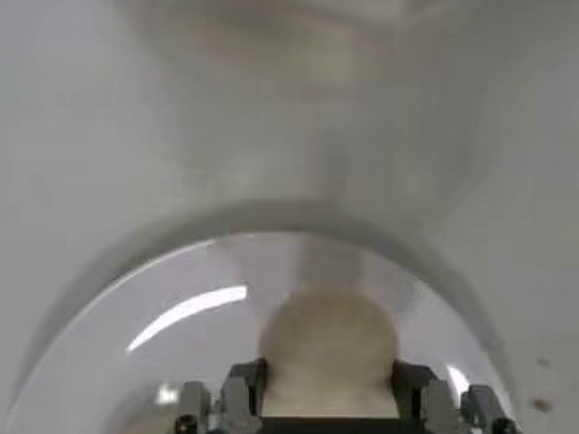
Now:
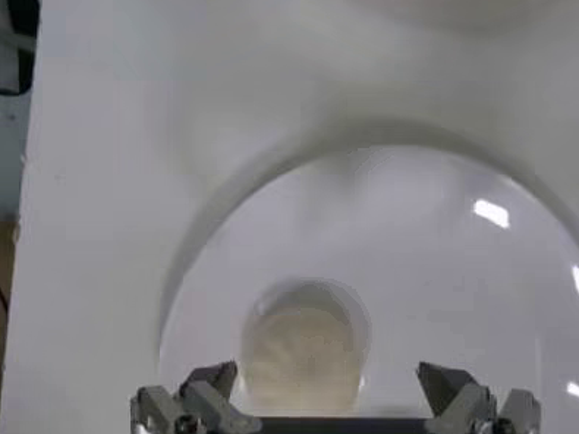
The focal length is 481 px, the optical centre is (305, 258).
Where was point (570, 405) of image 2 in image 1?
out of view
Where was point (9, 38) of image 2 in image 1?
out of view
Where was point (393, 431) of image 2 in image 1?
on the gripper
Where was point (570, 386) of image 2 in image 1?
out of view
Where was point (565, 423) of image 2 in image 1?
out of view
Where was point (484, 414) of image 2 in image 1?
on the gripper
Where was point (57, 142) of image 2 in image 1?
out of view
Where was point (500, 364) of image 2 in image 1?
out of view
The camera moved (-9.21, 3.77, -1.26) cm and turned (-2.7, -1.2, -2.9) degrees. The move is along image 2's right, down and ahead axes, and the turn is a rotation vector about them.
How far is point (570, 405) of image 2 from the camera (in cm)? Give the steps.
In image 1: out of view, so can't triangulate
Estimated depth ≈ 34.5 cm
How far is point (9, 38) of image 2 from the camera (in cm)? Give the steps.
In image 1: out of view, so can't triangulate
Estimated depth ≈ 76.4 cm
